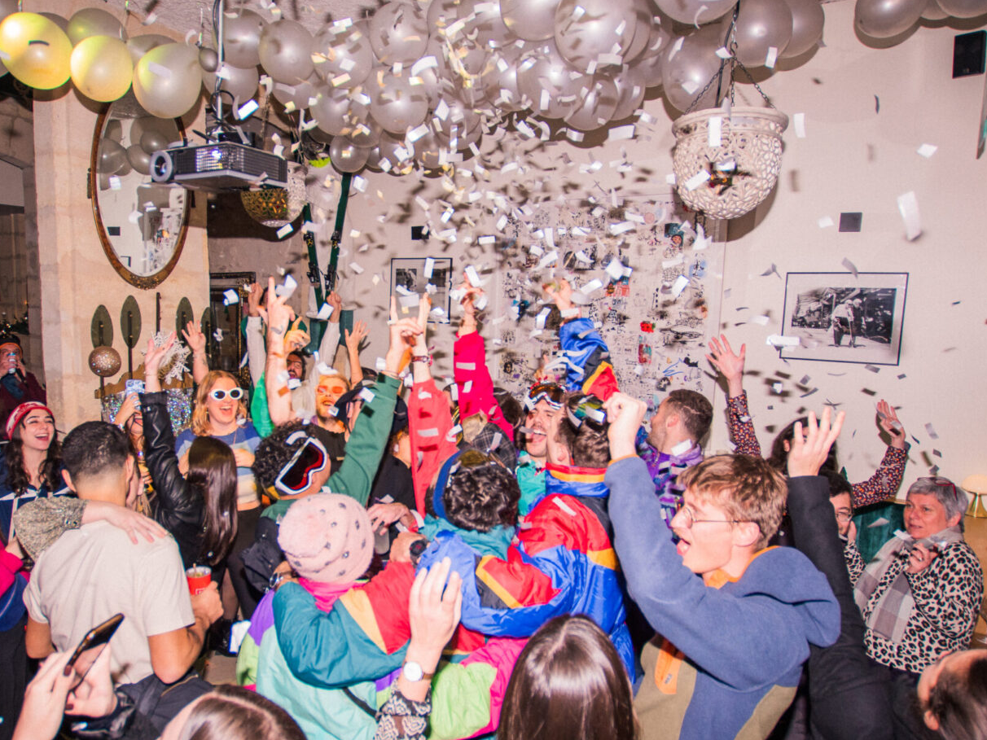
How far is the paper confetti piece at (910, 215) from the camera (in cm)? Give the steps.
Edge pixels: (904, 192), (916, 238)
True size ~ 27.2 cm
Size in the image = sqrt((916 - 904)**2 + (238 - 192)**2) = 48 px
Focal length ~ 640 px
Distance = focal length * true size / size in the image = 640 * 27.2 / 48 = 362.7 cm
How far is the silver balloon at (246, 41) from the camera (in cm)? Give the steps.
Edge pixels: (244, 7), (244, 68)
True size ~ 32.9 cm
Size in the image = 68 - 7 = 61 px
Distance = focal length * true size / size in the image = 640 * 32.9 / 61 = 345.2 cm
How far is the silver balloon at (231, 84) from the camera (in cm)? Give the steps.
Edge pixels: (203, 83), (259, 83)
True size ~ 33.5 cm
Size in the image = 259 - 203 = 56 px
Distance = focal length * true size / size in the image = 640 * 33.5 / 56 = 382.9 cm
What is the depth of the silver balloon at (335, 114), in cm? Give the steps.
Edge pixels: (308, 111), (352, 111)
True size ~ 26.7 cm
Size in the image = 352 - 308 = 44 px
Distance = focal length * true size / size in the image = 640 * 26.7 / 44 = 388.4 cm
